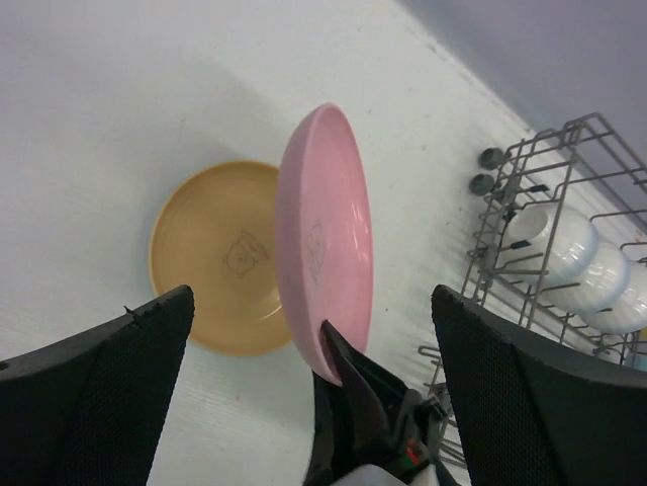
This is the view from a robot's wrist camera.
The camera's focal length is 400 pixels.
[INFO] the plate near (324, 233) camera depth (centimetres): 32.9
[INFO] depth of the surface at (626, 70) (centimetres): 52.7
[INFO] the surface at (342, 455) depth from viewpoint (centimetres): 21.6
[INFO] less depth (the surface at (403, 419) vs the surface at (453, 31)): surface at (403, 419)
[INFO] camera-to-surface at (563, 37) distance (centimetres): 51.9
